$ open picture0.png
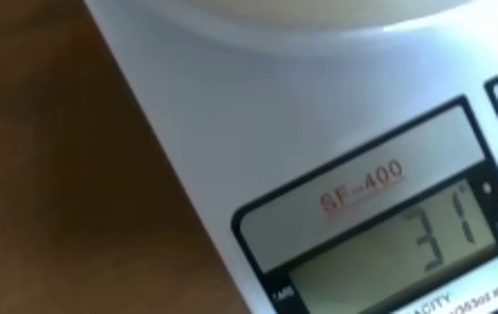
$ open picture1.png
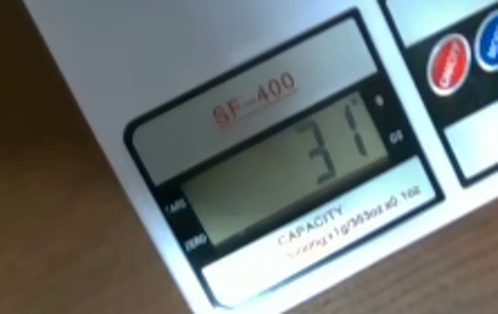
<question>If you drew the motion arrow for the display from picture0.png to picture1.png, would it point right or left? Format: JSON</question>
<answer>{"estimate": "left"}</answer>
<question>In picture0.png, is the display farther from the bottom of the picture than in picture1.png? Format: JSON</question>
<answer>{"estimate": "no"}</answer>
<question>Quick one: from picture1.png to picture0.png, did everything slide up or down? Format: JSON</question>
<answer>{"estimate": "down"}</answer>
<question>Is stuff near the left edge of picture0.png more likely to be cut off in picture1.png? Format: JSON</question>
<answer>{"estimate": "yes"}</answer>
